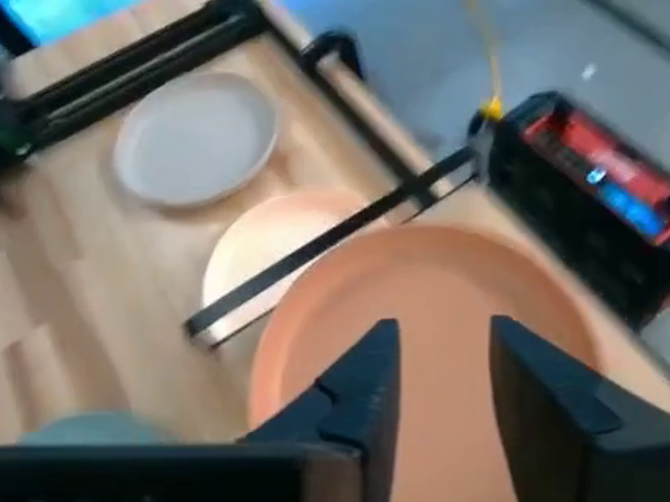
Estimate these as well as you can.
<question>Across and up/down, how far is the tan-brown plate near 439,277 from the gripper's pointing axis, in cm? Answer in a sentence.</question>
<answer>It's 1.4 centimetres right and 6.9 centimetres down.</answer>
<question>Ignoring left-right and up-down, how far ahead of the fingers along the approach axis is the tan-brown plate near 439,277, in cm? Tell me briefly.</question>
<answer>19.2 centimetres ahead.</answer>
